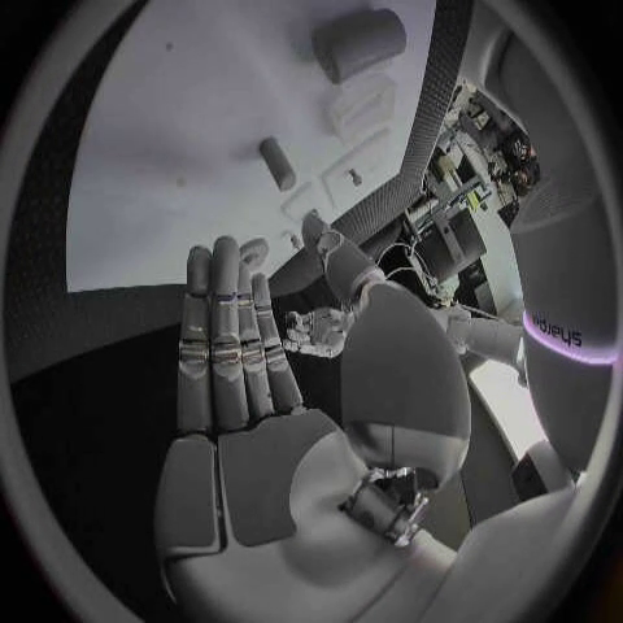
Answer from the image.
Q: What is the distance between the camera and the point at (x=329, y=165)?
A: approx. 19.4 centimetres
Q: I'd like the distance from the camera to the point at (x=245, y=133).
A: approx. 10.6 centimetres
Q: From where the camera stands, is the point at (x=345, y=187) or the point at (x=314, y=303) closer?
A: the point at (x=345, y=187)
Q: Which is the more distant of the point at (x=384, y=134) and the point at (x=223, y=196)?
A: the point at (x=384, y=134)
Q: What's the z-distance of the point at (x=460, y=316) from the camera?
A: approx. 39.2 centimetres
